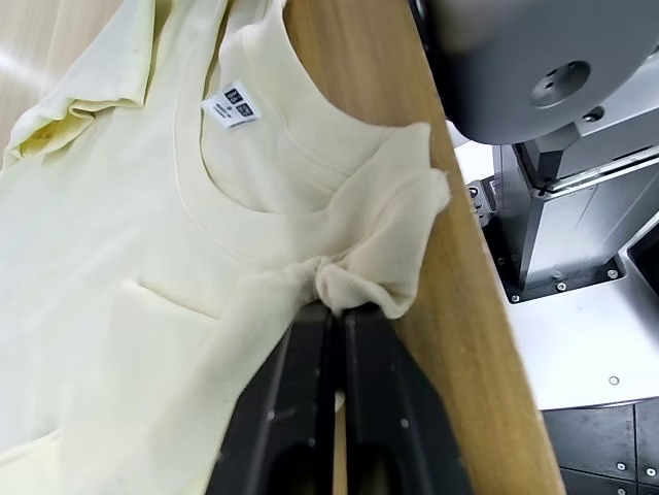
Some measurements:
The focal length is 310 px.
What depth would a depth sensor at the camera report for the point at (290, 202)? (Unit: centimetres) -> Roughly 12.0 cm.
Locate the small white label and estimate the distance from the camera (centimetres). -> (228, 106), 14.2 cm
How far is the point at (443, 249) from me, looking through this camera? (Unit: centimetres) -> Roughly 9.2 cm.
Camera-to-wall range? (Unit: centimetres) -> Can't see any wall.
